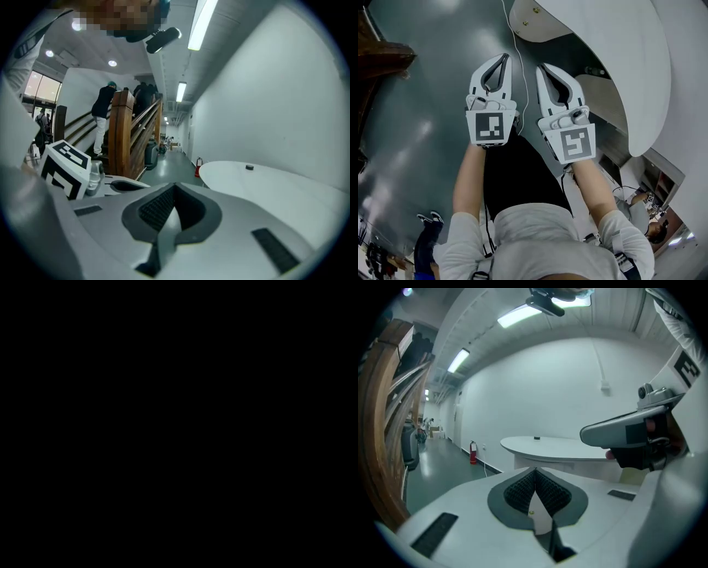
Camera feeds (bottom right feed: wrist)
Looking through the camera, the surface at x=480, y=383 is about 1.55 m away.
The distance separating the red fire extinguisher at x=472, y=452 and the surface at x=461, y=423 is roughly 1.17 m.
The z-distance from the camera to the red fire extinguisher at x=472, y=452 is 1.33 m.
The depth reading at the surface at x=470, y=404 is 1.67 m.
